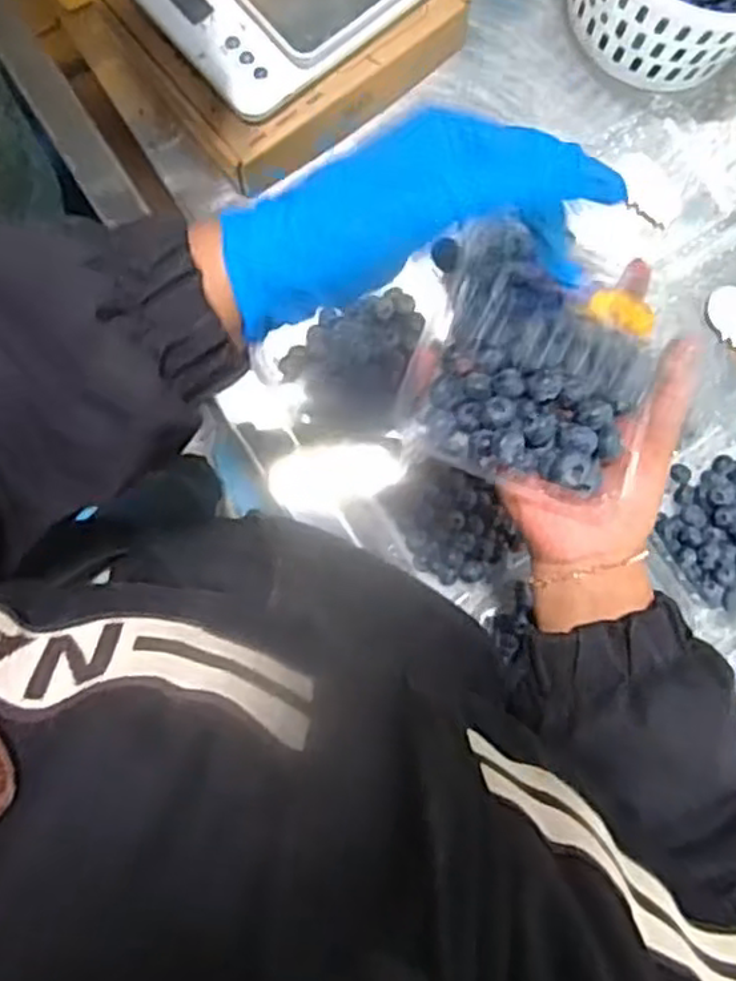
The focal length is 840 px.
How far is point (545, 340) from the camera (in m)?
0.345
